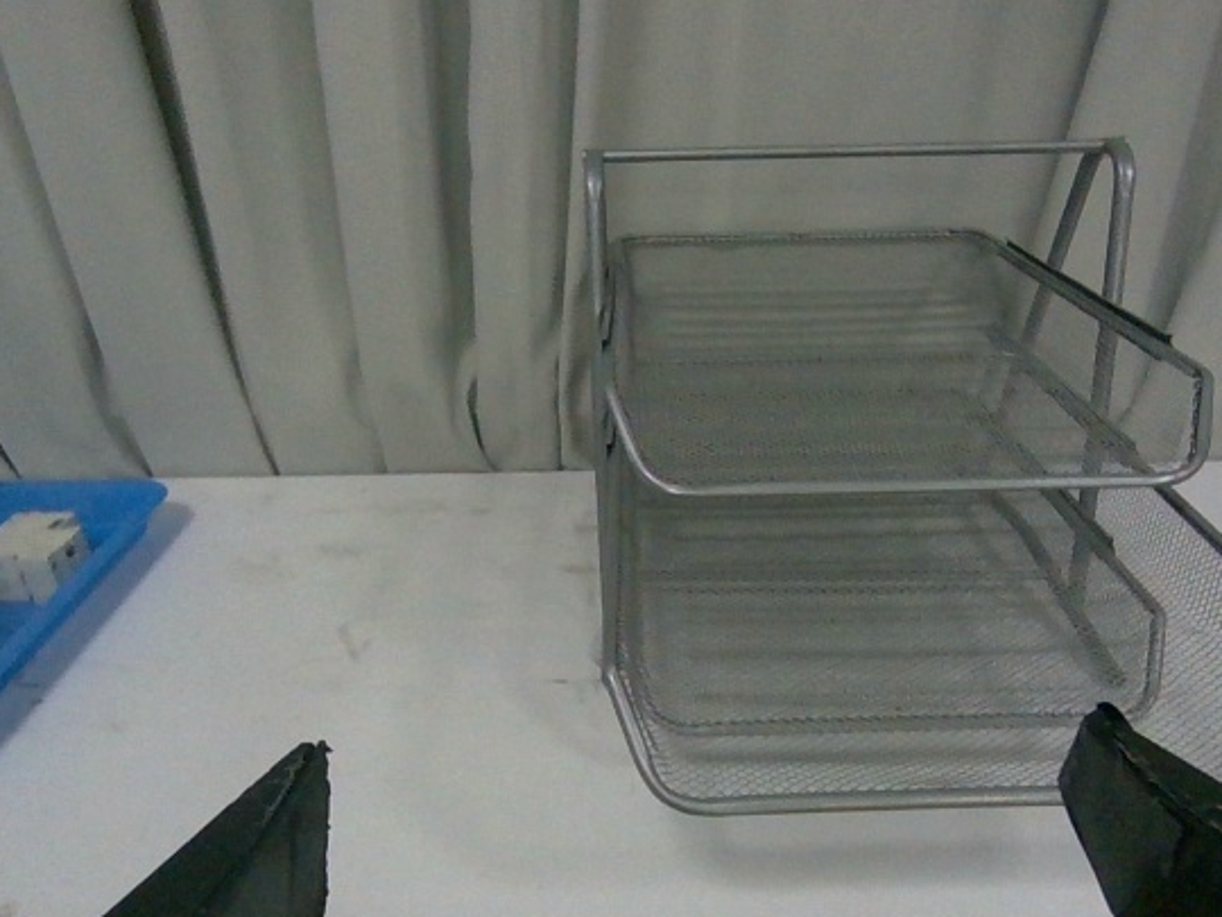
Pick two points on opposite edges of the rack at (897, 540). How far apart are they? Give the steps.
Physical span ≈ 23.3 cm
Edge pixels: (599, 485), (1198, 464)
Apparent span = √((1198 − 599)² + (485 − 464)²) = 599 px
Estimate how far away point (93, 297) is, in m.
0.636
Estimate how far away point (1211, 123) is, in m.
0.571
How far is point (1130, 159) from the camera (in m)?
0.509
